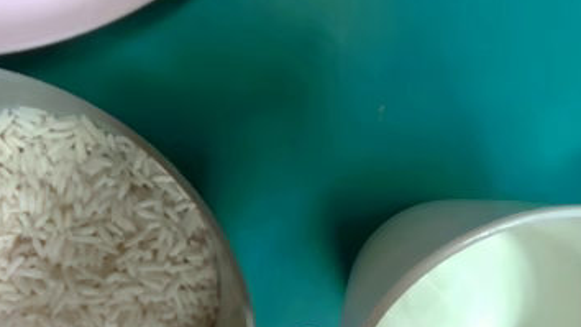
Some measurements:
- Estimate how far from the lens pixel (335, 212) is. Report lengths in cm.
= 15.9
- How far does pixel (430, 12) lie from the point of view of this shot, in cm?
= 14.9
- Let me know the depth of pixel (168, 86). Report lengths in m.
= 0.149
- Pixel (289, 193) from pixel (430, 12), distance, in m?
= 0.066
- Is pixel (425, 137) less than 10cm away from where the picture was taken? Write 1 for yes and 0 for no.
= 0
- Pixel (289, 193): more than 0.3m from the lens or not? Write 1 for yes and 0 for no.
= 0
